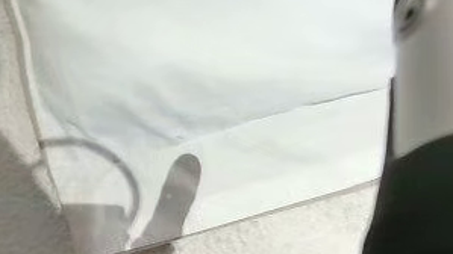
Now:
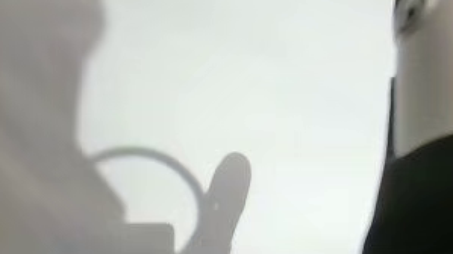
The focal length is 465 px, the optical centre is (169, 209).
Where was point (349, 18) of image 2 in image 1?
out of view
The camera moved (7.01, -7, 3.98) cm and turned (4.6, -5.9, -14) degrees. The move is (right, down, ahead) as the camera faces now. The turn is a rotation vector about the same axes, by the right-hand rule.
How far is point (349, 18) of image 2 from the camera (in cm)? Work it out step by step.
Same point in image 1: out of view, so can't triangulate
Depth by eye ≈ 23.7 cm
